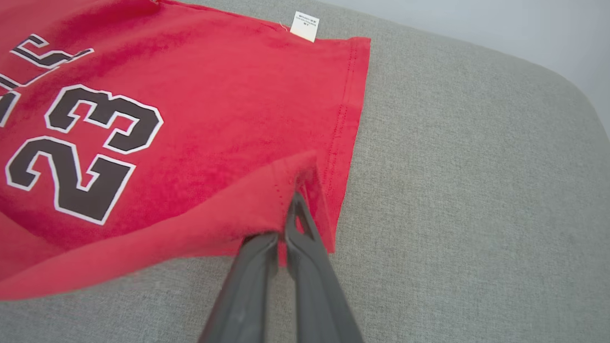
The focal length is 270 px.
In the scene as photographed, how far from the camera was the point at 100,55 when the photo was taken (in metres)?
0.195

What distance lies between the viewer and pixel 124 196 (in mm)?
165

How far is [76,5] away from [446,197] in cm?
34.8

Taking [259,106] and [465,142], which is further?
[465,142]

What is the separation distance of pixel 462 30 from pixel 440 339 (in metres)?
0.466

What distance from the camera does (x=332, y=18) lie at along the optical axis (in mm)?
293

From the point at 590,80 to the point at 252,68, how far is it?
60.9cm

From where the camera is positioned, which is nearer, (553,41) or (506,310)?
(506,310)

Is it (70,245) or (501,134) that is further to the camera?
(501,134)

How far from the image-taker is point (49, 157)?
0.537 ft

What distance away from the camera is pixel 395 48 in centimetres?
28.6

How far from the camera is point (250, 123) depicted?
20.4 cm

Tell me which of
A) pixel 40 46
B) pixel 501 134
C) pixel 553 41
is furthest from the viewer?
pixel 553 41

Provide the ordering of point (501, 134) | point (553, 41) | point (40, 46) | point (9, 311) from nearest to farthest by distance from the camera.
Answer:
point (9, 311), point (40, 46), point (501, 134), point (553, 41)

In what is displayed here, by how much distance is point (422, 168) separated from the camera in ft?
0.721

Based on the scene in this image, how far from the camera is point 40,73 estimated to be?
0.610 ft

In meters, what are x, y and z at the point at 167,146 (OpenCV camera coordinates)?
(-0.096, -0.017, 0.183)

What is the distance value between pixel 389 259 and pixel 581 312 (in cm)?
16.5

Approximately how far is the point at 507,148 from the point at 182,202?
280 mm

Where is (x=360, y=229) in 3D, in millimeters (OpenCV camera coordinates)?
(38, 40, 190)

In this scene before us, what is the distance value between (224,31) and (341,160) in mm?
161

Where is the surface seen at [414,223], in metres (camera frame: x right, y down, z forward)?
(0.080, 0.038, 0.200)

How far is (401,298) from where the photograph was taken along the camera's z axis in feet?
0.587
